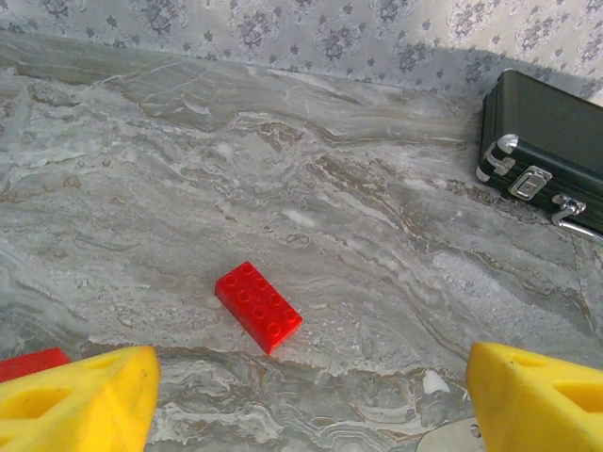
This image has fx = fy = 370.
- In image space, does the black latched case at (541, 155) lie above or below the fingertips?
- Above.
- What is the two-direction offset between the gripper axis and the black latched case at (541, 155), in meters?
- Right 0.246 m and down 0.029 m.
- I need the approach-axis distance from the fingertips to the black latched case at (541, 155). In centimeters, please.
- 31.9 cm.
